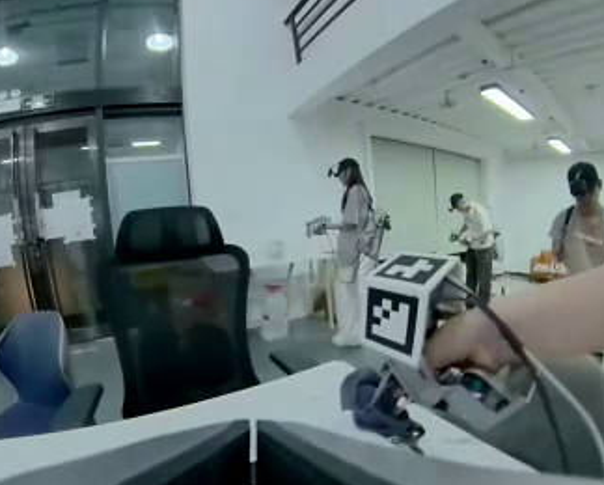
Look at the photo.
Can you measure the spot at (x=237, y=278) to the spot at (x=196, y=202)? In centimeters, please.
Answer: 210.5
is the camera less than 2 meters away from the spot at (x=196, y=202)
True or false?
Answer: False
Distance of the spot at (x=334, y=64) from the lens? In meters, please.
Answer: 2.535
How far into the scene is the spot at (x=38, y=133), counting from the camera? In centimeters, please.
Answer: 210.5
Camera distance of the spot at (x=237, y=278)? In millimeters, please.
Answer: 936
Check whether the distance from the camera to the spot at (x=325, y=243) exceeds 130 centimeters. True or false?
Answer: True
